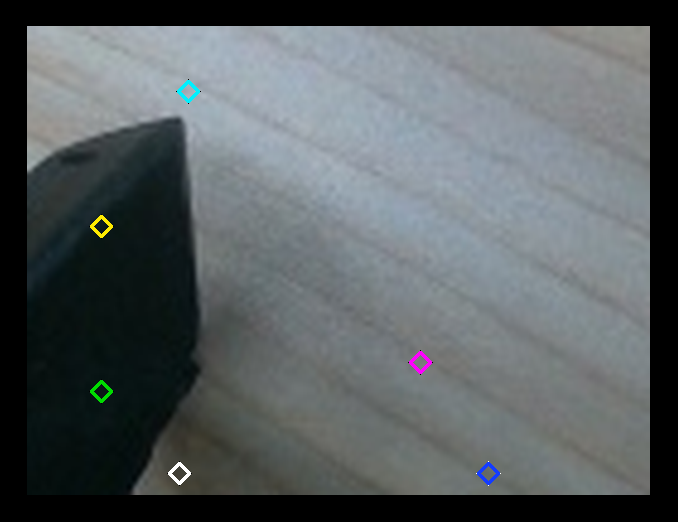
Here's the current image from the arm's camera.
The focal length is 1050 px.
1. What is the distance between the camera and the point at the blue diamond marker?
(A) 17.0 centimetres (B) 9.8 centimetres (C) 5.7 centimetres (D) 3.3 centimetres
B
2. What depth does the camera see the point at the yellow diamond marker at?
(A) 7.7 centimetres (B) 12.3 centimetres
A
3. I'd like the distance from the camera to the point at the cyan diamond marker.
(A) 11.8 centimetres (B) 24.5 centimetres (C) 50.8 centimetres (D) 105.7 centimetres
A
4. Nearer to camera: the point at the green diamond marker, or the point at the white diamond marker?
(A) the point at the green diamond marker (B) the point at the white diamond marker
A
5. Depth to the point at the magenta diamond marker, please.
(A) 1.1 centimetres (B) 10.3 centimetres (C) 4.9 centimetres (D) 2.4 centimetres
B
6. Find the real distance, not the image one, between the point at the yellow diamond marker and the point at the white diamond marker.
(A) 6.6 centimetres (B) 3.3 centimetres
B
